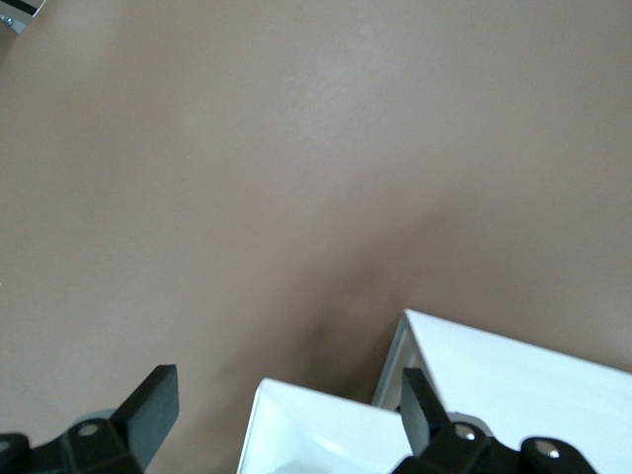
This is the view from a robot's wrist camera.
Okay, point (441, 368) versus point (122, 21): which one's closer to the camera? Answer: point (441, 368)
Okay, point (443, 128) versus point (33, 449): which one's closer to the camera? Answer: point (33, 449)
Okay, point (495, 426) versus point (592, 285): which one's closer to the camera? Answer: point (495, 426)
distance from camera to point (513, 60), in centimeters? Answer: 42.5
